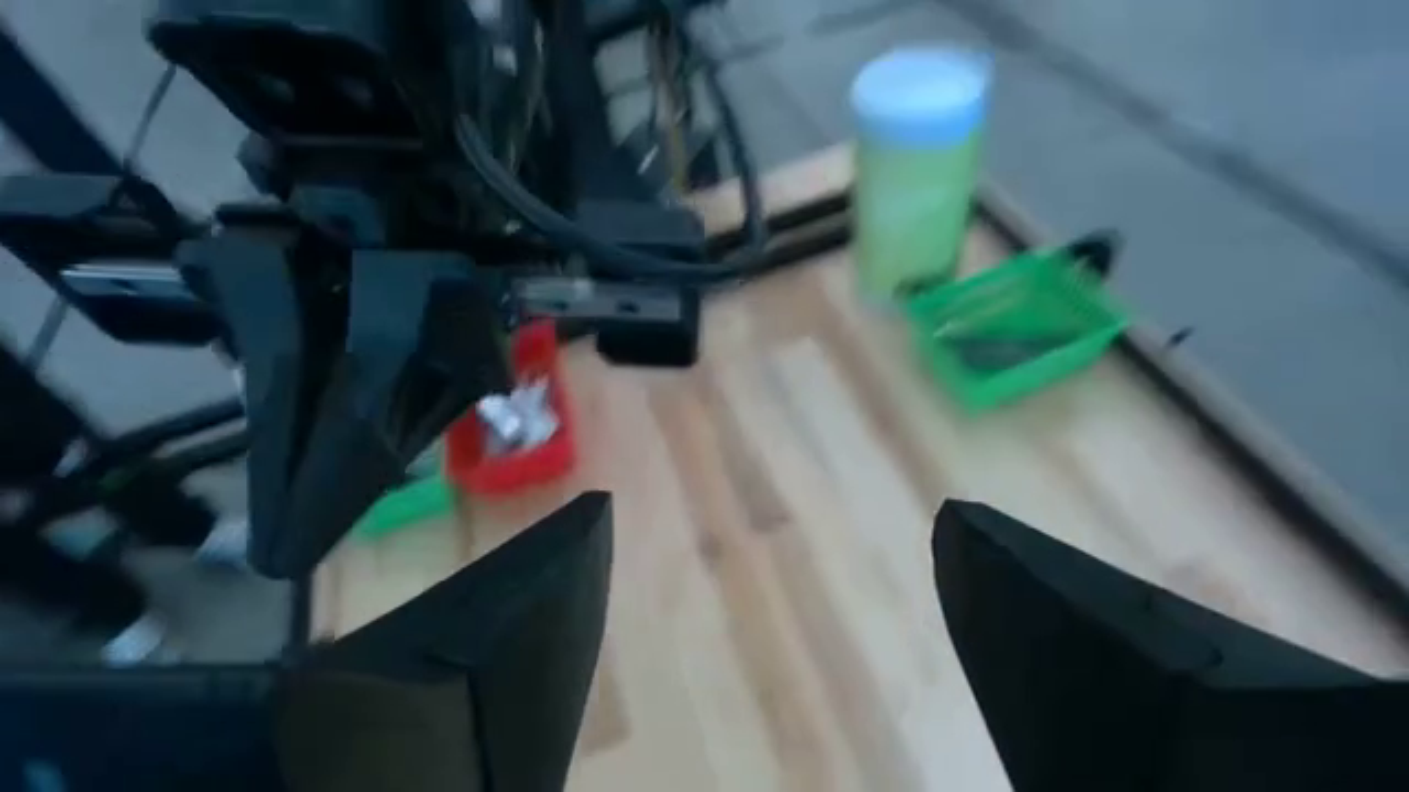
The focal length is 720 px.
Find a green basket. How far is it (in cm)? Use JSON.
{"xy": [1020, 322], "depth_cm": 65.8}
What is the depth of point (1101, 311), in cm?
60.2
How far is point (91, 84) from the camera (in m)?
3.248
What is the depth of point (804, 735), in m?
0.469
